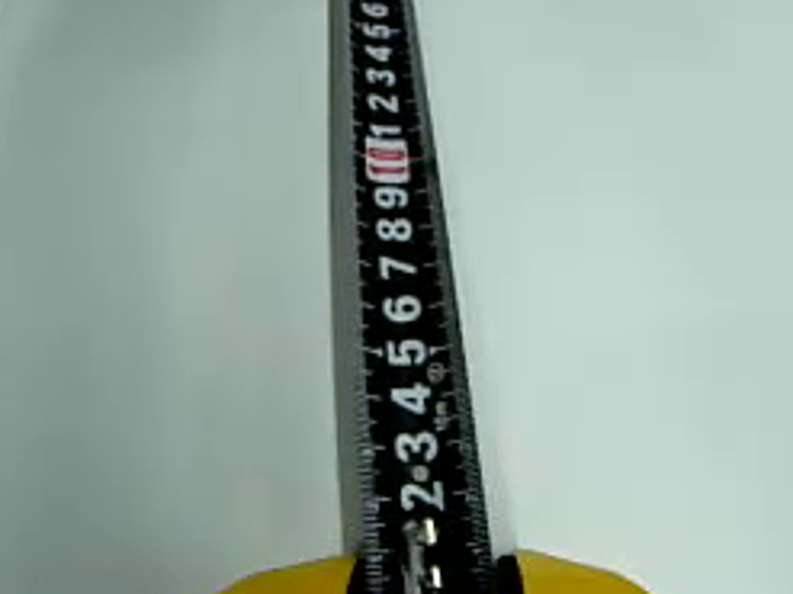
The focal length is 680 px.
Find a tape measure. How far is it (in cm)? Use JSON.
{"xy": [422, 528], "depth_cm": 12.0}
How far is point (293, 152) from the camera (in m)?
0.175
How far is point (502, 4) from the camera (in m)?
0.205
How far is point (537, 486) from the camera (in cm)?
13.1
